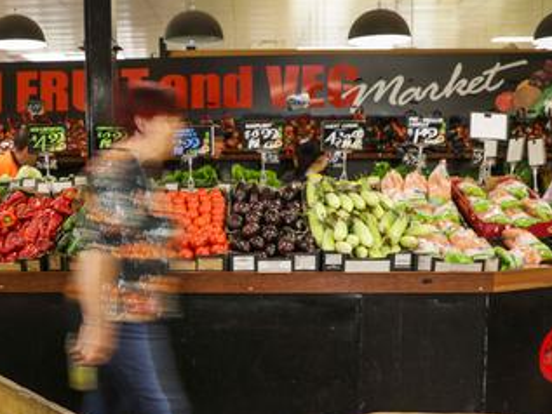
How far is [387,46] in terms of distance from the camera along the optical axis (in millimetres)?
8785

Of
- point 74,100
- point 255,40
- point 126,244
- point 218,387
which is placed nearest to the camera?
point 126,244

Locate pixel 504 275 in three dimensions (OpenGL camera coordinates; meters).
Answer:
(1.14, -0.35, -3.61)

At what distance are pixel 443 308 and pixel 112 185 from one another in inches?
75.2

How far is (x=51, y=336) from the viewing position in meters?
3.59

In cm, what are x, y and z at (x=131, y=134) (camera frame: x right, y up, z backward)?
(-61, 30, -275)

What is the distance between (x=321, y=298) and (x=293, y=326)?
203 millimetres

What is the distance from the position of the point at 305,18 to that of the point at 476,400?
8.73 m

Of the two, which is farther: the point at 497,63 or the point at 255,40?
the point at 255,40

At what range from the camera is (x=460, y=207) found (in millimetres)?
4477

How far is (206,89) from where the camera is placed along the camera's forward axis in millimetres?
8183

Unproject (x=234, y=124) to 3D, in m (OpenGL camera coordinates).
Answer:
(-0.50, 0.96, -7.79)

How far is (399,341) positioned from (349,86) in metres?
5.21

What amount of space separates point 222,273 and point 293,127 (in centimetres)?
444

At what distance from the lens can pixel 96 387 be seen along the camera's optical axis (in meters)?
2.73

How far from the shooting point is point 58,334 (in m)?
3.59

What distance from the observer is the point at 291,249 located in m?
3.62

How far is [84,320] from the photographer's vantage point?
2.60 metres

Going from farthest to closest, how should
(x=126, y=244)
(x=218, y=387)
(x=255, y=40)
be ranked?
1. (x=255, y=40)
2. (x=218, y=387)
3. (x=126, y=244)

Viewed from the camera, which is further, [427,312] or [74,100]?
[74,100]

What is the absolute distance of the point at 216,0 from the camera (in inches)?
390

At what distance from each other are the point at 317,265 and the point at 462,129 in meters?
5.09

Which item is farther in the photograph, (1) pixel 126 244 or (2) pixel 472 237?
(2) pixel 472 237
